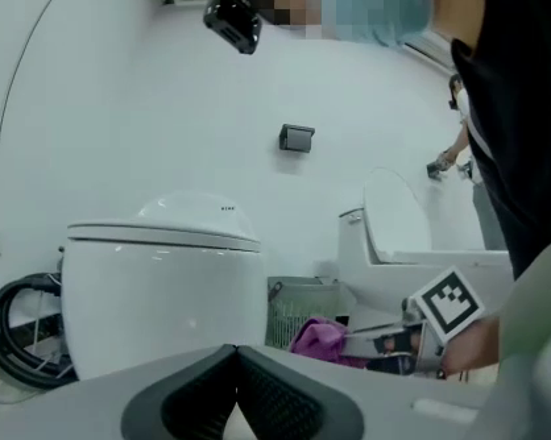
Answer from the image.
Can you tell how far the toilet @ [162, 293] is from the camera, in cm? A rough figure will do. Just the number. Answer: 18
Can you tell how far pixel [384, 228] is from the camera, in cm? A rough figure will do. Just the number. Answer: 77
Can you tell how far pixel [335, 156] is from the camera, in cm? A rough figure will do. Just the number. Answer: 119
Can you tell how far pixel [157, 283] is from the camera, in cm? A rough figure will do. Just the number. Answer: 17
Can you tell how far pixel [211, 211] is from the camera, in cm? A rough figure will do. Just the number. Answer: 67
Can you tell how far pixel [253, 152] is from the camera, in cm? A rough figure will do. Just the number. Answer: 109
